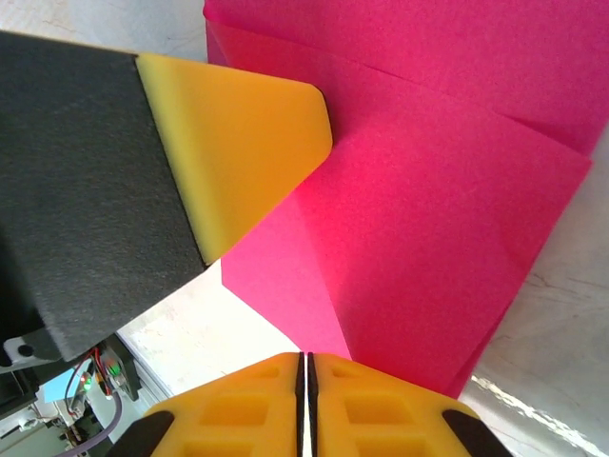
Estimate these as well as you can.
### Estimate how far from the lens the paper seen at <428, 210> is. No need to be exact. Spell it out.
Eight centimetres

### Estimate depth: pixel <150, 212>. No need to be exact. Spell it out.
Six centimetres

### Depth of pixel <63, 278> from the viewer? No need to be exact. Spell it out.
Six centimetres

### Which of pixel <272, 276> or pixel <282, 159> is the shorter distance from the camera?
Pixel <282, 159>

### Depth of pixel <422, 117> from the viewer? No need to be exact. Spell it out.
Seven centimetres

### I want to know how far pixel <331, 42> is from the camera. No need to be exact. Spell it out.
Eight centimetres

